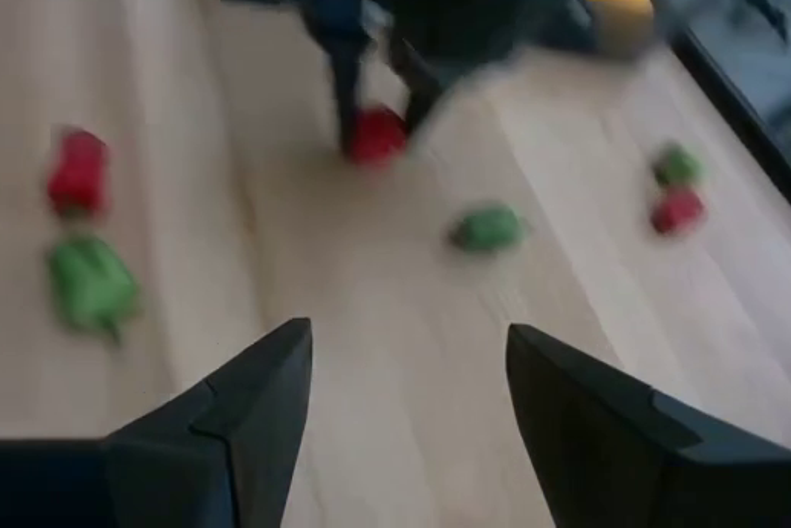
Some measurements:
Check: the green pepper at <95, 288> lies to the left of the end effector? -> Yep
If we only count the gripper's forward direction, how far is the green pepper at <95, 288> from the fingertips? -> In the pointing direction, the distance still to close between the jaws and the green pepper at <95, 288> is 0.069 meters.
